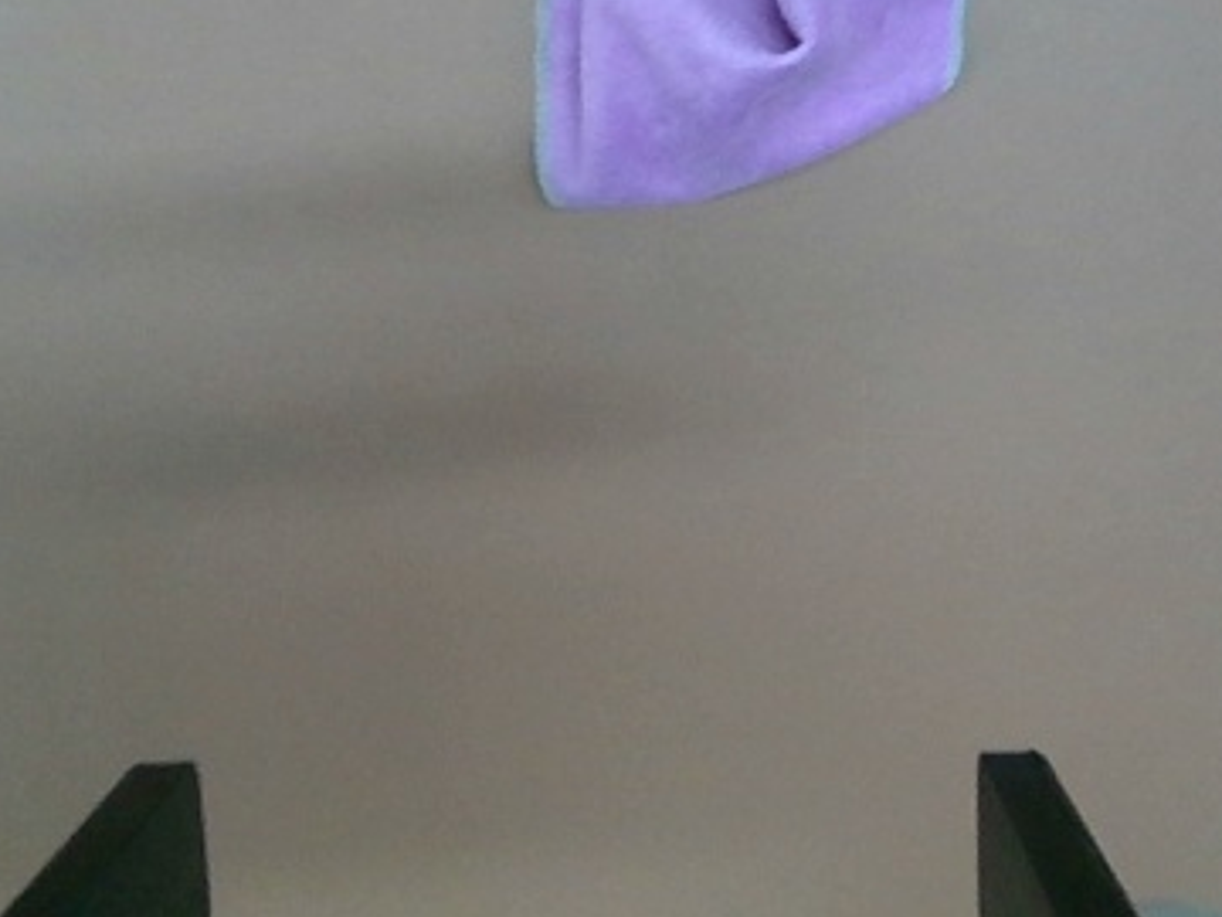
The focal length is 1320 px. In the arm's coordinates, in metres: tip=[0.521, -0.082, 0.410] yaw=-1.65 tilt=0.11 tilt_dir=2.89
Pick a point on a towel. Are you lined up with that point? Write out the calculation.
Towel: pixel (755, 5)
Spot straight below the gripper: (667, 219)
Error right in the image ≈ 0.036 m
Error up in the image ≈ 0.090 m
Image right, in the arm's axes = (cos(yaw), sin(yaw)) = (cos(-1.65), sin(-1.65)) = (-0.079, -0.997)
Image up, in the arm's axes = (-sin(yaw), cos(yaw)) = (0.997, -0.079)
Move = error right × image right + error up × image up = 0.036 × (-0.079, -0.997) + 0.090 × (0.997, -0.079) = (0.087, -0.043) m
Goal = tip + move = (0.521, -0.082) + (0.087, -0.043) = (0.608, -0.125) m
Length of the move = √(0.087² + (-0.043)²) = 0.097 m
Lined up (within 0.02 m)? 0.097 ≥ 0.02, so no
